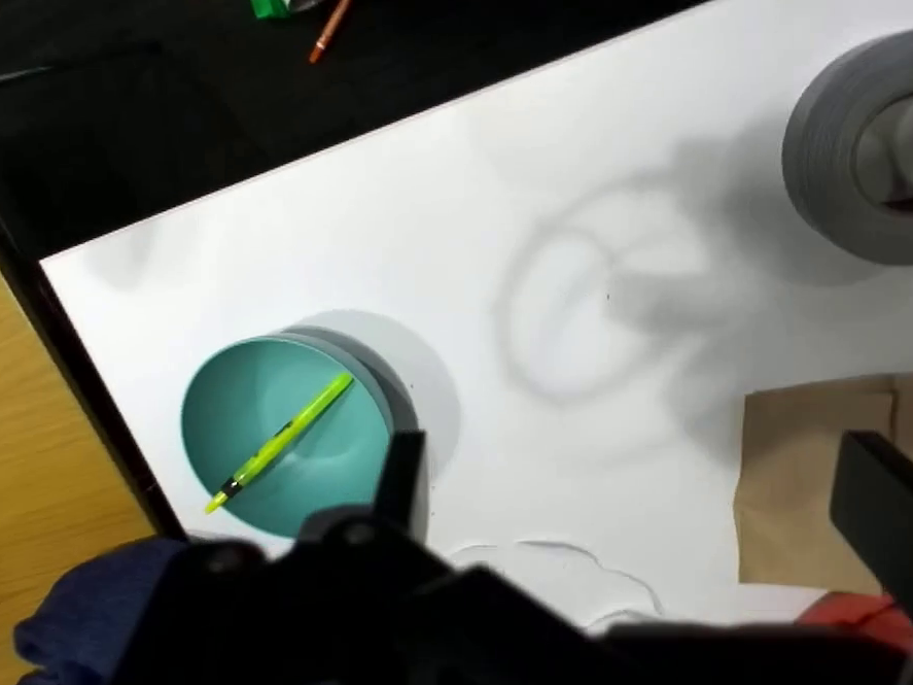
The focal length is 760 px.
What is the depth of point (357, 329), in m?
0.606
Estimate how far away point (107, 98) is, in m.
1.408
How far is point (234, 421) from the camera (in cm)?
63.2
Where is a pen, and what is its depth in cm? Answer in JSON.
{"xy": [276, 446], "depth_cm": 62.1}
